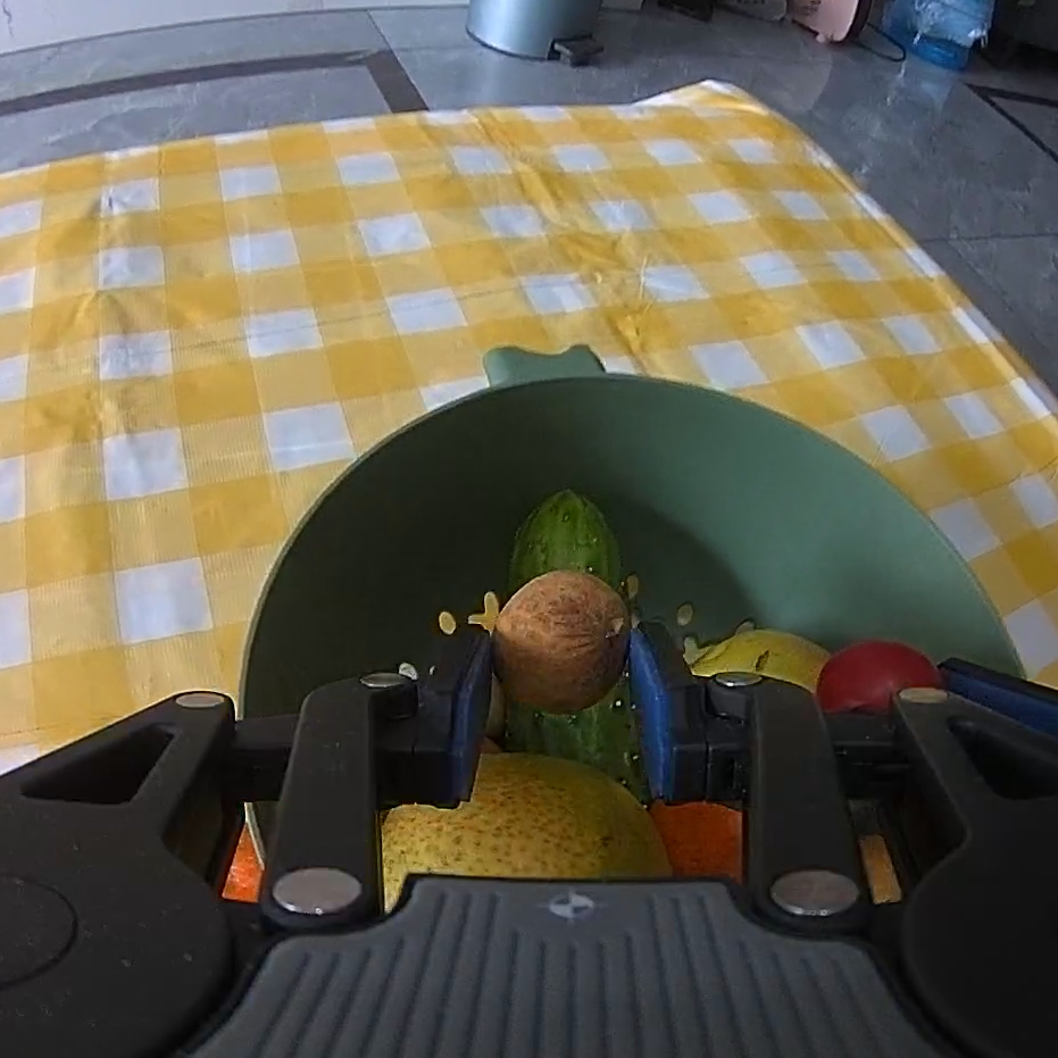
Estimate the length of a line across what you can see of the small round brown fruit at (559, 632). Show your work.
Physical size ≈ 2.6 cm
Opposite edges: (552, 713), (565, 570)
Size in pixels = √((565 - 552)² + (713 - 570)²) = 144 px
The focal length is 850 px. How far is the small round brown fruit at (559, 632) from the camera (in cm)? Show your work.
Depth = focal length × physical size / size in pixels = 850 × 2.6 / 144 = 15.3 cm
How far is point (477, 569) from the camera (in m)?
0.242
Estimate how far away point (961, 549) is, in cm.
32.6
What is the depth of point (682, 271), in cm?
40.9
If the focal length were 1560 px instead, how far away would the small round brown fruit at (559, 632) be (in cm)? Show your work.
Depth = focal length × physical size / size in pixels = 1560 × 2.6 / 144 = 28.2 cm
